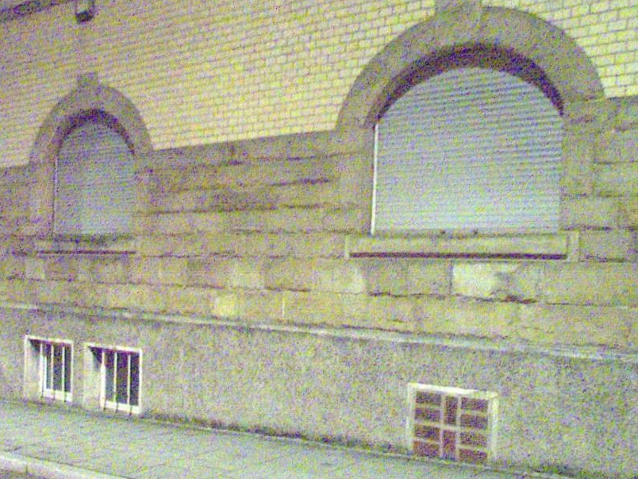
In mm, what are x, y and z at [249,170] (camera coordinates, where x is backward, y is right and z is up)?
(-7812, -698, 658)

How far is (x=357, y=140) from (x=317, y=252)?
1.05 m

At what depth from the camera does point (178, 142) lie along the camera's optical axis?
840cm

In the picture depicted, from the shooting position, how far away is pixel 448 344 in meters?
6.57

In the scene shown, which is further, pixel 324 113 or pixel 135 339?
pixel 135 339

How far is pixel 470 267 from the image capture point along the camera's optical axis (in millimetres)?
6552

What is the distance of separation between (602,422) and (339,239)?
2.60 meters

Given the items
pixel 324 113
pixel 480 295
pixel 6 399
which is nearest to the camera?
pixel 480 295

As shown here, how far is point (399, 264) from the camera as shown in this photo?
6882mm

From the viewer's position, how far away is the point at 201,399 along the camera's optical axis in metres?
8.01

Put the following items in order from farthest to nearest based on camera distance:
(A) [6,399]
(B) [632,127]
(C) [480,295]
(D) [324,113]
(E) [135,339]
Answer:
(A) [6,399]
(E) [135,339]
(D) [324,113]
(C) [480,295]
(B) [632,127]

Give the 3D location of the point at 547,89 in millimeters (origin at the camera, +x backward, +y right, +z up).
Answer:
(-6571, 1751, 1128)

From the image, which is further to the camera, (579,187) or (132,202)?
(132,202)

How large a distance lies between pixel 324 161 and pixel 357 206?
53cm

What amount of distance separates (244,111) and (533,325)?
11.3 ft

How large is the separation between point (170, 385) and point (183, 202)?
6.25ft

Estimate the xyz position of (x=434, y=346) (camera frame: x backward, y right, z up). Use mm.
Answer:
(-6628, 921, -858)

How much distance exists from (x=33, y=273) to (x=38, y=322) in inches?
24.4

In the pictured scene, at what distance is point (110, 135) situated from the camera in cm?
930

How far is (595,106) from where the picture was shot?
6100mm

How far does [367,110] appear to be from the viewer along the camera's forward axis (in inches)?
282

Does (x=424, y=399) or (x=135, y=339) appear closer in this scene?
(x=424, y=399)

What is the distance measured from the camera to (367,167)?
7.24m
